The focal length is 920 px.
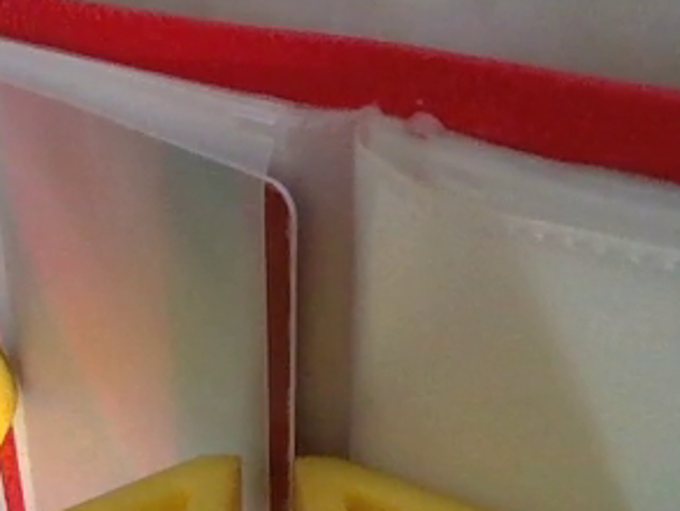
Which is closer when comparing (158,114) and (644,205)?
(644,205)

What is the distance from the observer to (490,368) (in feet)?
0.27

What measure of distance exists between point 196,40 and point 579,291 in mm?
43

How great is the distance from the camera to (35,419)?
0.13 meters

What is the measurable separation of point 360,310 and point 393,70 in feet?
0.08

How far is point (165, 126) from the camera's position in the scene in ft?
0.30

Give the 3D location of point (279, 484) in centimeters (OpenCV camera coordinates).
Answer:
(-0.7, 2.5, 10.4)

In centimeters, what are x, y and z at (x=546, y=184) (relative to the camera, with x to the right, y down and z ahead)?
(1.6, -0.6, 7.1)

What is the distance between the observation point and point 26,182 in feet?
0.37

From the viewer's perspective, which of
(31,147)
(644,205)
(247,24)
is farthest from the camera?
(31,147)

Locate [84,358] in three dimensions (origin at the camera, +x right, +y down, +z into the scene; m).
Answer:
(-0.034, 0.013, 0.119)

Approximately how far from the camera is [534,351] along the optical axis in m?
0.08

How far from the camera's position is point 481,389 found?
0.08 metres

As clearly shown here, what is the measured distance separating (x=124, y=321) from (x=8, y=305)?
25mm

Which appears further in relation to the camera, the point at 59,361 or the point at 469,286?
the point at 59,361

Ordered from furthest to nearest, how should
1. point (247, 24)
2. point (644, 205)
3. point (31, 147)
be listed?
point (31, 147), point (247, 24), point (644, 205)

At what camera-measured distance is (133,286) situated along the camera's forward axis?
10.8 centimetres

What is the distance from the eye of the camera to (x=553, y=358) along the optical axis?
76 millimetres

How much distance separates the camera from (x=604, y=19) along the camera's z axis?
66 millimetres

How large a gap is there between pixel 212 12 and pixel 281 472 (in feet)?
0.17

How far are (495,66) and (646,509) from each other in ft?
0.12

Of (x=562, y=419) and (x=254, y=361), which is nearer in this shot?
(x=562, y=419)
